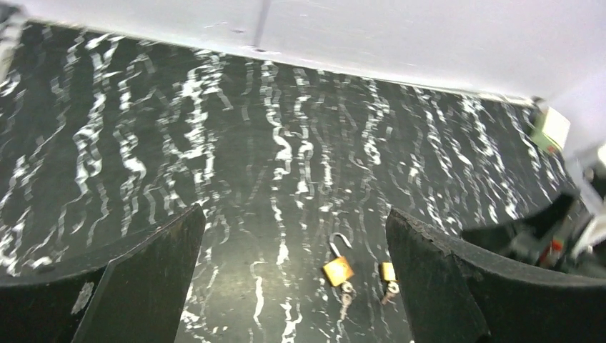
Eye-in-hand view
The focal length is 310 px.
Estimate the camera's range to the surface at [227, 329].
377 millimeters
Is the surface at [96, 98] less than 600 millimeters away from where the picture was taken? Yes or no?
yes
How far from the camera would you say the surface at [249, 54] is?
568 millimeters
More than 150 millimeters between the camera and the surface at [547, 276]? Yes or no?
no
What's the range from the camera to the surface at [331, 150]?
537 millimeters
